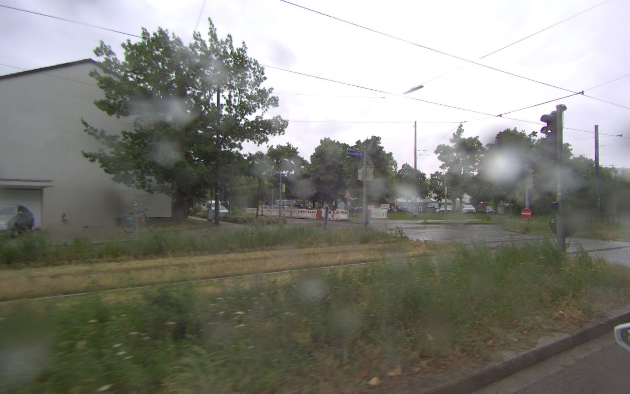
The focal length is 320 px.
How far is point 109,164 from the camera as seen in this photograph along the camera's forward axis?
1674 centimetres

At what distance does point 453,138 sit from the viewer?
119 ft

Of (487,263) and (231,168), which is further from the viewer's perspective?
(231,168)

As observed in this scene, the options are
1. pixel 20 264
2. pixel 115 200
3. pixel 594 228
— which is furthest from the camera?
pixel 115 200

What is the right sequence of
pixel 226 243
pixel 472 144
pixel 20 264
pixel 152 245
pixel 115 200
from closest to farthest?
pixel 20 264
pixel 152 245
pixel 226 243
pixel 115 200
pixel 472 144

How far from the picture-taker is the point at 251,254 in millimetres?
9143

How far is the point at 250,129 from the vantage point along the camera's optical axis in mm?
27102

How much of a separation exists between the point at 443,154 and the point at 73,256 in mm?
34664

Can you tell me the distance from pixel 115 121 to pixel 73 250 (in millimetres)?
20243

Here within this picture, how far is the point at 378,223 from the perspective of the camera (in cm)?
1412

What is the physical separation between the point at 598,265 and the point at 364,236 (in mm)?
7818

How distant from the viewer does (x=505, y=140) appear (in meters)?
36.4

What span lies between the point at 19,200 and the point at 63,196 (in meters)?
1.96

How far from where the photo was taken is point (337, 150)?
45026mm

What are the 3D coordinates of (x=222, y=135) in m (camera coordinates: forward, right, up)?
(24.21, -7.12, 4.61)

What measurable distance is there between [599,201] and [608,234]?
35.2m

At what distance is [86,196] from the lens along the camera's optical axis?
19501mm

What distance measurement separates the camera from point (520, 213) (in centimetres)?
1918

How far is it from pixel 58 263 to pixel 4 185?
14.6 meters

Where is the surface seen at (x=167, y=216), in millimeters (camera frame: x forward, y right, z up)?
(26973, -12518, -1340)

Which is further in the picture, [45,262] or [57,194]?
[57,194]

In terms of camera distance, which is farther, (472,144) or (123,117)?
(472,144)

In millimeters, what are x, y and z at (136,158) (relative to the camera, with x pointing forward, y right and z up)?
(17307, -9669, 2090)
